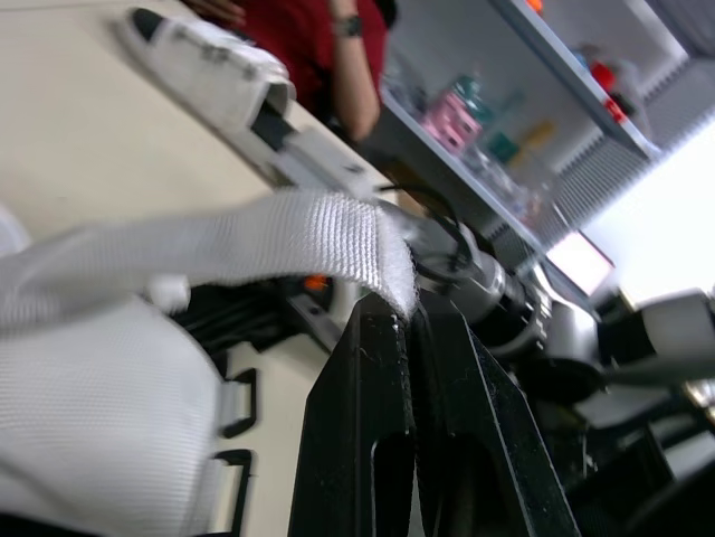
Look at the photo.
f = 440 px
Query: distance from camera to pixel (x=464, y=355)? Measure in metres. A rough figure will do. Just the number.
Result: 0.07
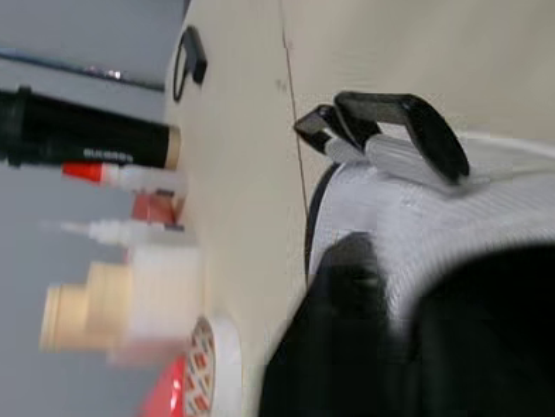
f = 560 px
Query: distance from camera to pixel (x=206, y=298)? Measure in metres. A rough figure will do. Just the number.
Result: 0.45
